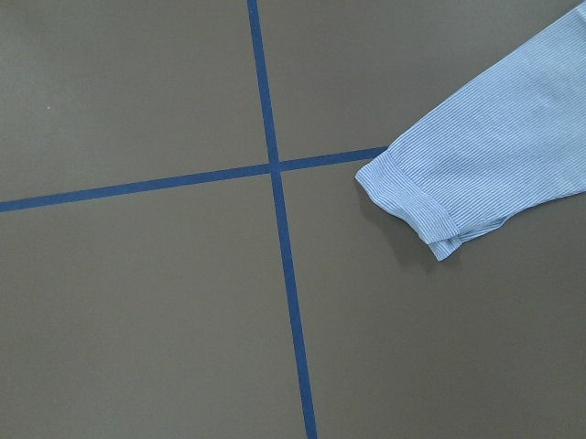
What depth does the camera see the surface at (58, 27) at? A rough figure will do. 44 cm
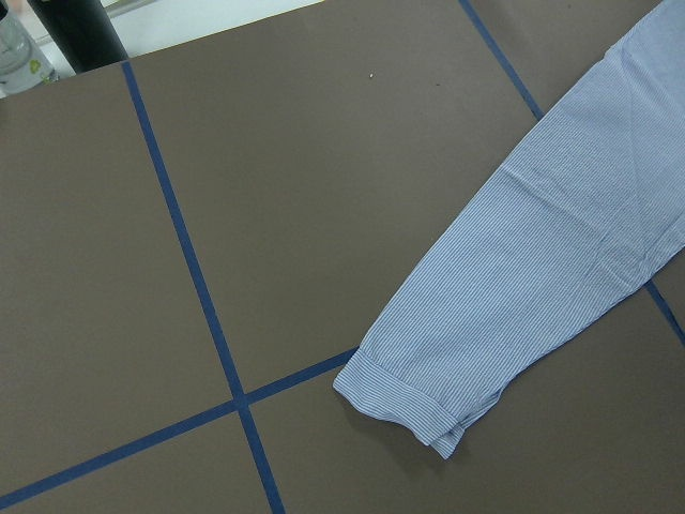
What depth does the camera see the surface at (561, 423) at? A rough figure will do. 44 cm
